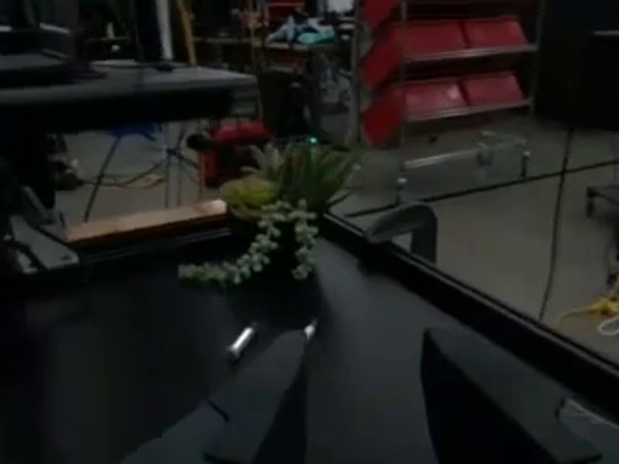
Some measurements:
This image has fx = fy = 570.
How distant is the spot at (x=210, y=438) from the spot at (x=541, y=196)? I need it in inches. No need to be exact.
approx 142 in
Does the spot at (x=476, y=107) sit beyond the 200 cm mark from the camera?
Yes
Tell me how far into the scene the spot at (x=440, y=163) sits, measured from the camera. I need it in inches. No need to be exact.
Roughly 138 in.
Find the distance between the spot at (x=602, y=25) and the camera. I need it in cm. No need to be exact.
Depth: 328 cm.
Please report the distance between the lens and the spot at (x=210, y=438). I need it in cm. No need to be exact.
Estimated at 6 cm.
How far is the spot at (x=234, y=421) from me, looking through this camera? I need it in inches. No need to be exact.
The camera is 3 in from the spot at (x=234, y=421).
